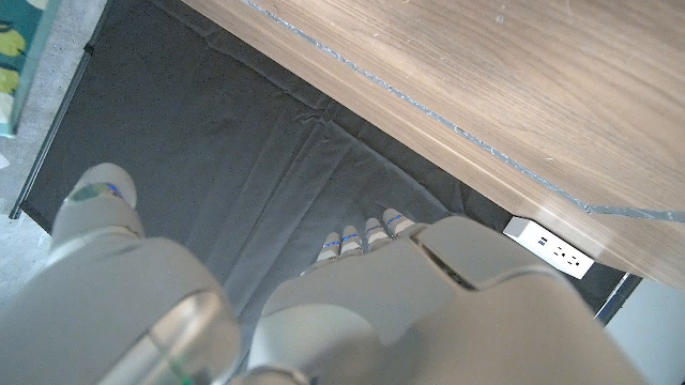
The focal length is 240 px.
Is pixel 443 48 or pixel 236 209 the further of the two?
pixel 236 209

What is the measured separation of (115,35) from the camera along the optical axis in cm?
74.8

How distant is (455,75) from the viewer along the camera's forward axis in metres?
0.227

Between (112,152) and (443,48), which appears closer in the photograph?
(443,48)

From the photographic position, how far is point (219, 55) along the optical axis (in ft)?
2.248

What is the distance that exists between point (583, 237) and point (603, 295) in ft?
0.826

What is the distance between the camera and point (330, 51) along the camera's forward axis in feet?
1.182

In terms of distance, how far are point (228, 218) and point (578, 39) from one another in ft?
2.380

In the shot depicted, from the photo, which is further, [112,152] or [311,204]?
[112,152]

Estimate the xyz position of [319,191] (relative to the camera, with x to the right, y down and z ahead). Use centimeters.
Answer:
(-4.7, -1.5, 64.2)

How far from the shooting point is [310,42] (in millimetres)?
372

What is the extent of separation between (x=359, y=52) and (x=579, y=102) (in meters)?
0.226

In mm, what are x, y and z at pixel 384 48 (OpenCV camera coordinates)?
(52, -150, 261)

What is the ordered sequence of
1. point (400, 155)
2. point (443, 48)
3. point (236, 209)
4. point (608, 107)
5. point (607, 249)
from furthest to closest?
point (236, 209)
point (400, 155)
point (607, 249)
point (443, 48)
point (608, 107)

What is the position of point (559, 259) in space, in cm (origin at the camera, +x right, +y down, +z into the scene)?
(45.1, 11.4, 48.7)

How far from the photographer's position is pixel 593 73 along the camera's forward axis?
144 millimetres

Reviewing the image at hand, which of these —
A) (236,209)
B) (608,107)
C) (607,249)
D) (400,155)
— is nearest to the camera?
(608,107)

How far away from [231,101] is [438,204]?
618mm

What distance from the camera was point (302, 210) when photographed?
2.136ft

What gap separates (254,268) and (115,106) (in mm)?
648

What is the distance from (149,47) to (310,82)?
21.12 inches

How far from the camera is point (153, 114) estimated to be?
0.727 m

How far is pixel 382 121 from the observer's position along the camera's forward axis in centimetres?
52.1
